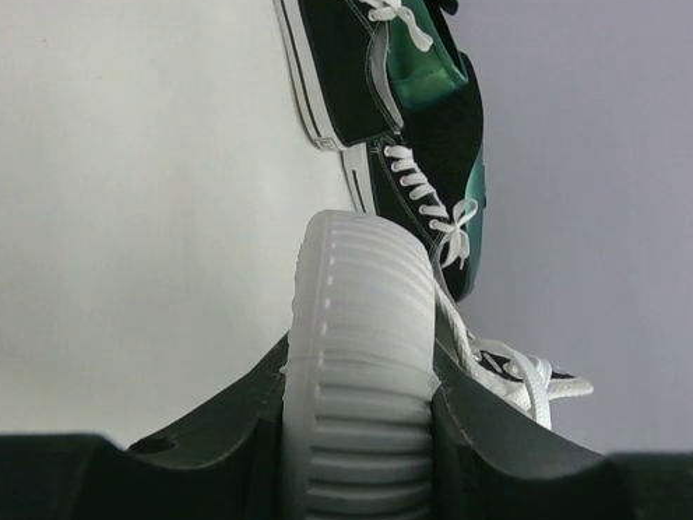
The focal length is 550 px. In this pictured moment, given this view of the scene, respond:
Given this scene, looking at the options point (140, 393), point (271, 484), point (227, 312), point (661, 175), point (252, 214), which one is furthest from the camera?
point (661, 175)

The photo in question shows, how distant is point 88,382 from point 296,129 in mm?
278

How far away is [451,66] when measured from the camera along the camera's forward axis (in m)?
0.55

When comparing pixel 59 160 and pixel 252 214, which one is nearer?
pixel 59 160

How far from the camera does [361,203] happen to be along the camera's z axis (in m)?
0.55

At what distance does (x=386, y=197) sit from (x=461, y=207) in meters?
0.08

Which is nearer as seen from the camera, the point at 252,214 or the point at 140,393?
the point at 140,393

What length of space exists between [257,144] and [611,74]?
1.771 ft

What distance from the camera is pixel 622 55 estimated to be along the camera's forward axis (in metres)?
0.72

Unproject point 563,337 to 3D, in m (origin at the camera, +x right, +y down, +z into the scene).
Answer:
(0.293, 0.105, 0.728)

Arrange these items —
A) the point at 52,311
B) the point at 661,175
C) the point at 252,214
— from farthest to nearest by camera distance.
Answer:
1. the point at 661,175
2. the point at 252,214
3. the point at 52,311

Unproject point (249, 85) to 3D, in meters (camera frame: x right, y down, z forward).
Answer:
(-0.075, -0.134, 0.423)

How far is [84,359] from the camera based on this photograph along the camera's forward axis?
277 millimetres

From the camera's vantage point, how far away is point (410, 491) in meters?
0.08

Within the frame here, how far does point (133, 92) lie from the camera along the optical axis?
1.063 ft

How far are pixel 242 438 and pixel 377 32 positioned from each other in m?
0.45

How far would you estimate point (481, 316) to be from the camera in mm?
784

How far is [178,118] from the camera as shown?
0.35 metres

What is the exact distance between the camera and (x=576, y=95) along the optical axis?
2.435 feet

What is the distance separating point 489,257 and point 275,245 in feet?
1.45

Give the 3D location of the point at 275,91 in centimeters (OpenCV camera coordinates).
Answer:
(-5.8, -13.9, 45.3)

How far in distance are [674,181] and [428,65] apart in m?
0.36

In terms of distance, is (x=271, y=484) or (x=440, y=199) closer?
(x=271, y=484)
